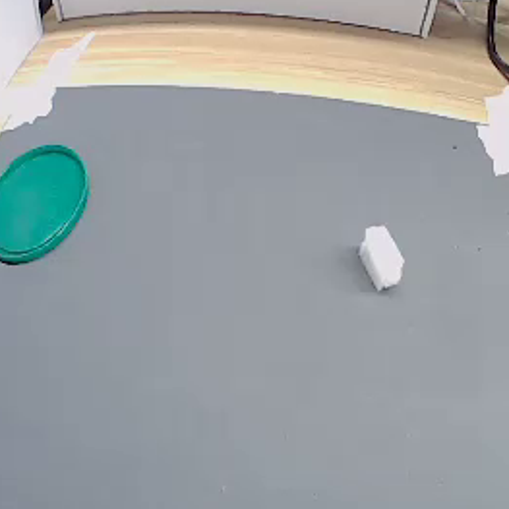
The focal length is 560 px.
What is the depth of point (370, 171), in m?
0.326
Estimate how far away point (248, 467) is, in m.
0.238
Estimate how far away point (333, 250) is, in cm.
29.8
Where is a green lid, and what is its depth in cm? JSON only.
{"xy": [37, 200], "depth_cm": 29.5}
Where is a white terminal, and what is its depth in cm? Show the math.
Pixel: (380, 254)
Edges: (367, 228), (395, 284)
Size in the image = sqrt((395 - 367)^2 + (284 - 228)^2) = 63 px
Physical size ≈ 3.1 cm
Depth = focal length * physical size / size in the image = 560 * 3.1 / 63 = 27.6 cm
